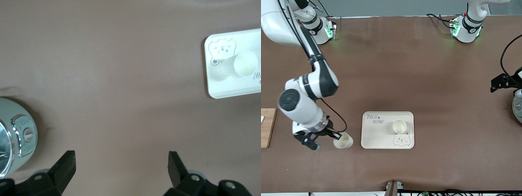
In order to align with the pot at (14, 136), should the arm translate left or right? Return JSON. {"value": "left"}
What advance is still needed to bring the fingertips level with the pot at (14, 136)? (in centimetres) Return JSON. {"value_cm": 24.8}
